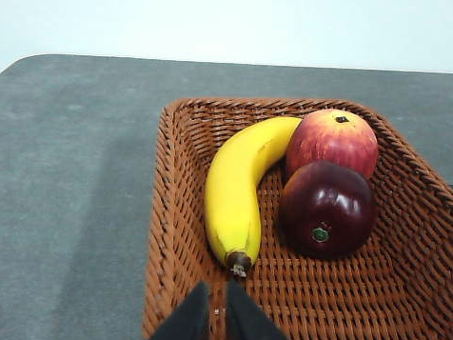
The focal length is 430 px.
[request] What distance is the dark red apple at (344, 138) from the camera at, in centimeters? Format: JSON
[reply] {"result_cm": 31.8}
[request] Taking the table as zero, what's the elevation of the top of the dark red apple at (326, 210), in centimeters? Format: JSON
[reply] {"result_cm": 6.8}
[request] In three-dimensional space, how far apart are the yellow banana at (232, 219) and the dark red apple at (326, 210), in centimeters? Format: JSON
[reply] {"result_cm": 6.0}
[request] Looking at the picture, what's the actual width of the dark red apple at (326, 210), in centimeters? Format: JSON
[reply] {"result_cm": 6.0}
